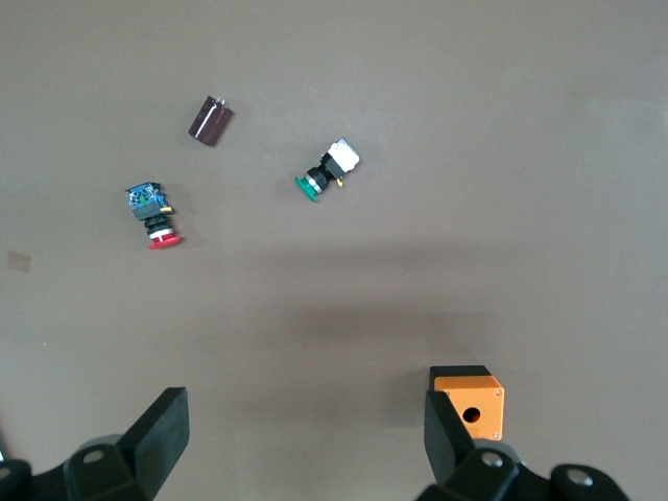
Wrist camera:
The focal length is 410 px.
**Compared with the green-capped button, is the orange box located at (x=469, y=402) down or up in the picture?**
down

**In this image, would the green-capped button be right or left of the dark purple block located at (x=209, y=120)?**
right

**To put the dark purple block located at (x=209, y=120) at the orange box located at (x=469, y=402), which way in the frame must it move? Answer with up or down.**
down

**To end up at the green-capped button, should the orange box located at (x=469, y=402) be nudged left or right?**
left

